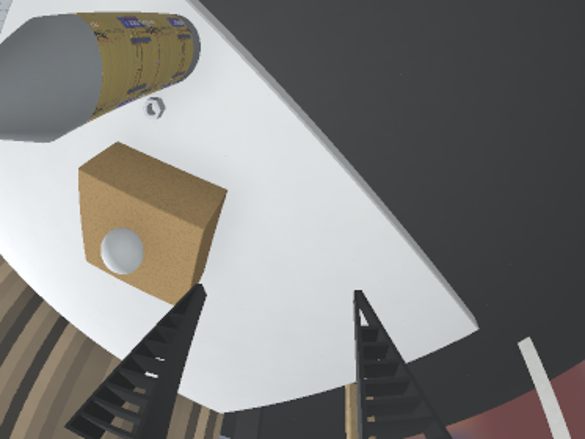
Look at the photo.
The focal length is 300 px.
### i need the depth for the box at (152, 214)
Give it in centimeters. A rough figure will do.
24 centimeters

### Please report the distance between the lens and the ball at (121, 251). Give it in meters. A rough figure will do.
0.23 meters

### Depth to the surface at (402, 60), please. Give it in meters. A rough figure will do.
0.91 meters

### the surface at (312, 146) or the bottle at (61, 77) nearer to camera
the bottle at (61, 77)

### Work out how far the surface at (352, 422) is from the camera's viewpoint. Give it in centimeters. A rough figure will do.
194 centimeters

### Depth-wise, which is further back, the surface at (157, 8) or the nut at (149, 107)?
the nut at (149, 107)

